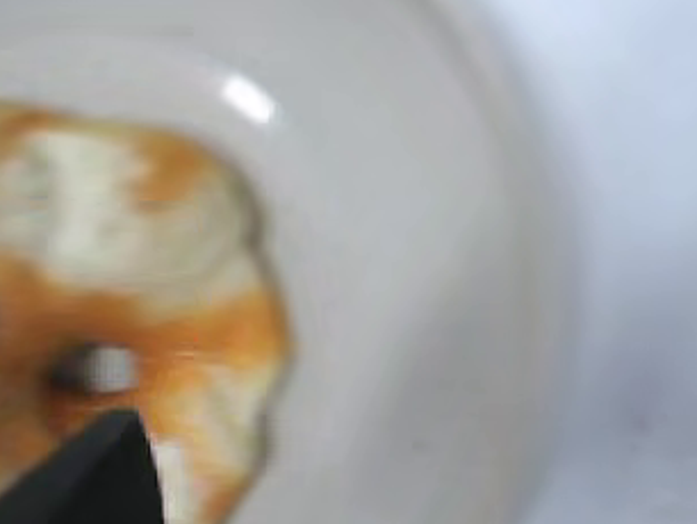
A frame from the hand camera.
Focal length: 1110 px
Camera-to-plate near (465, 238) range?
226 mm.
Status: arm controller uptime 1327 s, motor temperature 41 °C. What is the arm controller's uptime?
The arm controller's uptime is 1327 s.
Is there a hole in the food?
Yes, there is.
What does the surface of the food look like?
Patchy orange-brown and cream
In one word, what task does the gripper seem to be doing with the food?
Grasping
